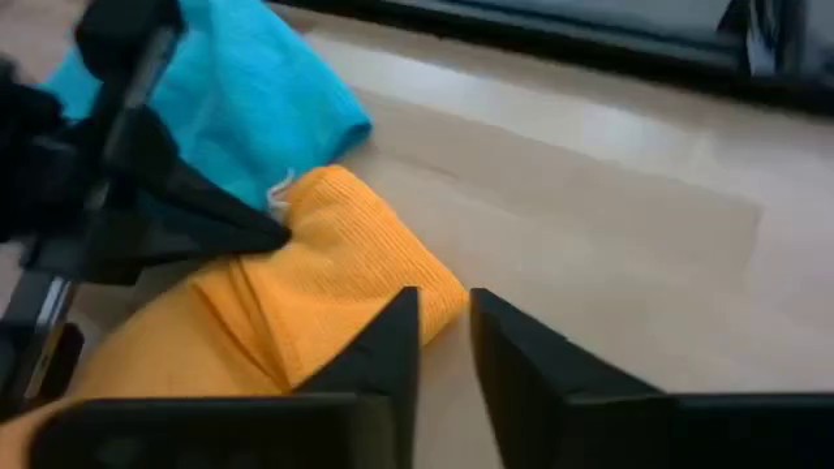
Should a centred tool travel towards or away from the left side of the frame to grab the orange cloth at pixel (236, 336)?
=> towards
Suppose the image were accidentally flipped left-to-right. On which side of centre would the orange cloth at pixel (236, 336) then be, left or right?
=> right
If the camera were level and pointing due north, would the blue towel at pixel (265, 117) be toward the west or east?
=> west
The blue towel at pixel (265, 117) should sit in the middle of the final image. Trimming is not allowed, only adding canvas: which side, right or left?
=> left
